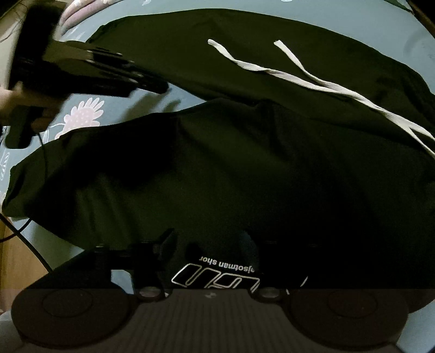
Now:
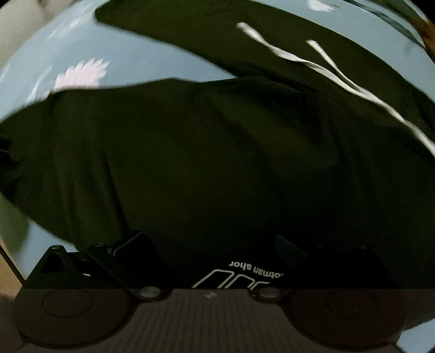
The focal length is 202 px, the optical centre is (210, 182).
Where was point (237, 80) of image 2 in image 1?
[203, 105]
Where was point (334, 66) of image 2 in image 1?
[300, 63]
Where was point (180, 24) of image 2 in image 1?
[158, 51]
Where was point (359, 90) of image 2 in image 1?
[325, 84]
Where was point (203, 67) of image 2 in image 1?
[178, 96]
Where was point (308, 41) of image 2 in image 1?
[275, 42]
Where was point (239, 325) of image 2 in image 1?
on the gripper
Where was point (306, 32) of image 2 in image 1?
[274, 32]
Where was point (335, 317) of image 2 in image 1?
on the gripper
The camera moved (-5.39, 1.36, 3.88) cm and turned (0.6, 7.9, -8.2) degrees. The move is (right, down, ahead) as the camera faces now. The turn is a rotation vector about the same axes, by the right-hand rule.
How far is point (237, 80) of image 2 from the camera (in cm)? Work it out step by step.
In image 1: (203, 105)
Lens distortion: too large to triangulate
Depth by eye ≈ 19.4 cm
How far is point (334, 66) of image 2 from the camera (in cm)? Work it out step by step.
In image 1: (300, 63)
Lens distortion: too large to triangulate
Depth by eye ≈ 19.7 cm
